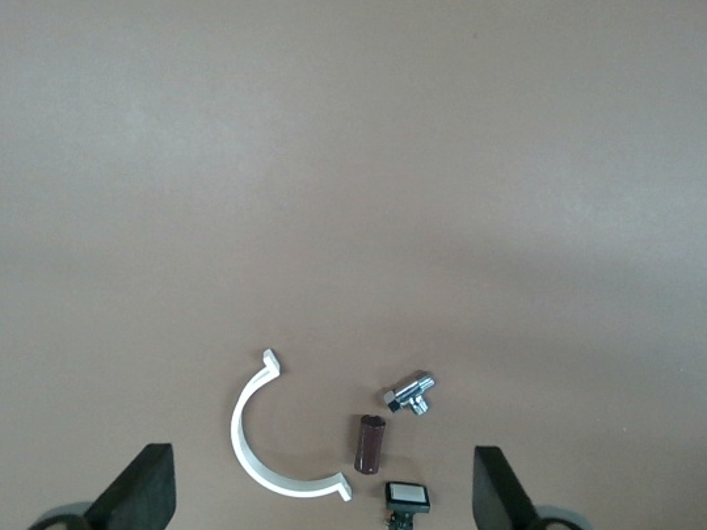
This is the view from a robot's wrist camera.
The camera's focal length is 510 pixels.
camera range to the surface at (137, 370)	0.572 metres.
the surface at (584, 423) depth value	0.599 metres.
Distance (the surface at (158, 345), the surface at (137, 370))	0.039 metres.
